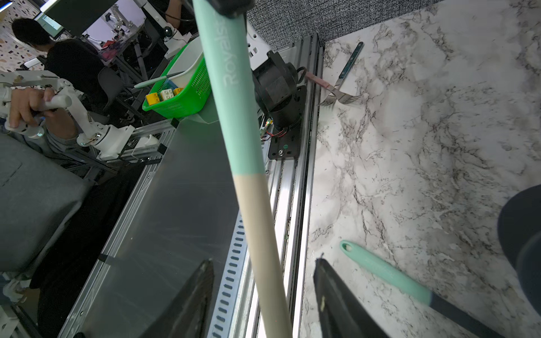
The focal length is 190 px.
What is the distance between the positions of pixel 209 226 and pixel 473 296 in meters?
0.412

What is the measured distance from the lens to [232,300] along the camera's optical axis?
1.048 ft

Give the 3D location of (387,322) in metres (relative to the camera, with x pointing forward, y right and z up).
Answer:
(0.228, 0.149, -0.179)

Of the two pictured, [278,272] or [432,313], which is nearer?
[278,272]

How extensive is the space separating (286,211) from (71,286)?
0.738 metres

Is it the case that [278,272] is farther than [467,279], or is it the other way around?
[467,279]

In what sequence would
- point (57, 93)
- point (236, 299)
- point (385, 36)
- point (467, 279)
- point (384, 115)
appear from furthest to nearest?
point (57, 93), point (385, 36), point (384, 115), point (236, 299), point (467, 279)

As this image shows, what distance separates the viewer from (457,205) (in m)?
0.250

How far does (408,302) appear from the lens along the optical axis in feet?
0.748

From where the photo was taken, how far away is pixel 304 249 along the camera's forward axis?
0.310 metres

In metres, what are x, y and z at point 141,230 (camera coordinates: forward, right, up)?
(0.524, -0.340, -0.172)

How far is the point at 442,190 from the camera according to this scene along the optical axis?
0.863 ft

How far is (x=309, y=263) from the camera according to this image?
0.975ft

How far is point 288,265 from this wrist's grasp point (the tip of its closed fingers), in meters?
0.239

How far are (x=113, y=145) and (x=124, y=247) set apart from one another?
1.716ft

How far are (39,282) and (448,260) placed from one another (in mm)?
1183

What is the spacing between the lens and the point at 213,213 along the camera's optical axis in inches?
17.07

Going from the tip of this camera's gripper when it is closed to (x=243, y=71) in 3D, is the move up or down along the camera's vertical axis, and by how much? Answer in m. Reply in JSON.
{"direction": "up", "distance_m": 0.090}

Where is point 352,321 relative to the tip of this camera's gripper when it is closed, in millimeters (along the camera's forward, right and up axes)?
(-36, 27, 5)

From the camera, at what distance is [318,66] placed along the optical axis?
51.7 centimetres

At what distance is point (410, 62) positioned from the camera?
0.384 m

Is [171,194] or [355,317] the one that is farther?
[171,194]

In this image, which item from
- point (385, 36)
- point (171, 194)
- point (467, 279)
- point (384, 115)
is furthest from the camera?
point (171, 194)

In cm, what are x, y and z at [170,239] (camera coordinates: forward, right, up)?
(45.7, -22.6, -17.1)

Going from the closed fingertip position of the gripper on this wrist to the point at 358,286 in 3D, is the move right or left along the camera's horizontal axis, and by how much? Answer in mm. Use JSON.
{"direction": "right", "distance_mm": 128}

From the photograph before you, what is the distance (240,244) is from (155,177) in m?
0.419

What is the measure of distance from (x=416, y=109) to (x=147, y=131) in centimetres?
93.5
